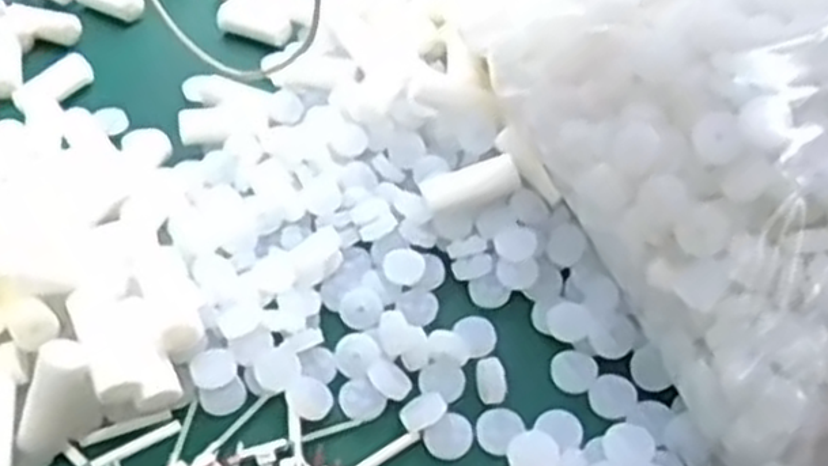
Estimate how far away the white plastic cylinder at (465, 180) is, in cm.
52.4
